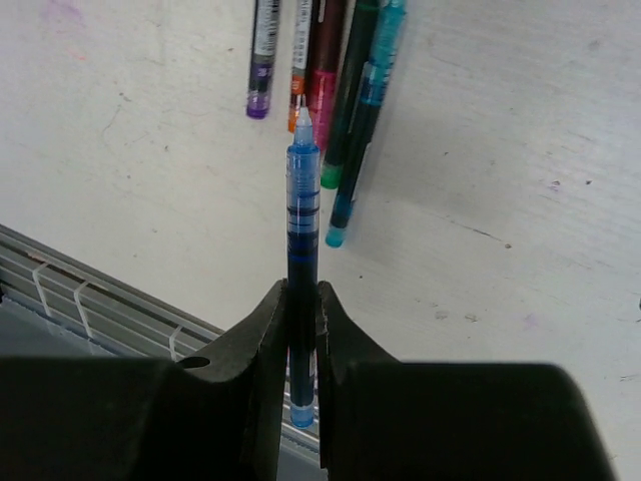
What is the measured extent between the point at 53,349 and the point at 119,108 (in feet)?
1.125

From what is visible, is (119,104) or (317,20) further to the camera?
(119,104)

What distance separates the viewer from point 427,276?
203 millimetres

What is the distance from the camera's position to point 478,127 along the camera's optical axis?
0.155m

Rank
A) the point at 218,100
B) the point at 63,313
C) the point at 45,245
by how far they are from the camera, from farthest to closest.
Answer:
the point at 63,313 → the point at 45,245 → the point at 218,100

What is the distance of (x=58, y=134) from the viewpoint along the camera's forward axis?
24.4 centimetres

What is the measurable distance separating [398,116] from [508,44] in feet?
0.153

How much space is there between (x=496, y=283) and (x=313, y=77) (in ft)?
0.419

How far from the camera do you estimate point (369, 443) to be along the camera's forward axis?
32mm

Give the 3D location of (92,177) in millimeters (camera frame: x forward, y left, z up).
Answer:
(255, 149, 45)

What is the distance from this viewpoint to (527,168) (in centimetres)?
15.7

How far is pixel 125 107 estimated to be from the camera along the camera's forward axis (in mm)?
213

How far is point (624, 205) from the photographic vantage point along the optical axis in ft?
0.498

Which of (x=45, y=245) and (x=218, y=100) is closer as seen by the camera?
(x=218, y=100)

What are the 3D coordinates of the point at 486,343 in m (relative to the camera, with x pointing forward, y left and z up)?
(0.213, -0.090, -0.053)

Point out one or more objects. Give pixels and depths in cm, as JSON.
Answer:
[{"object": "loose pens", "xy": [326, 60], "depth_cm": 15.5}, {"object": "uncapped blue pen", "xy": [302, 190], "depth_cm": 11.2}]

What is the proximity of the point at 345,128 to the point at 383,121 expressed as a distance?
1.7 centimetres

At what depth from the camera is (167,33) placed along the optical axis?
181 mm
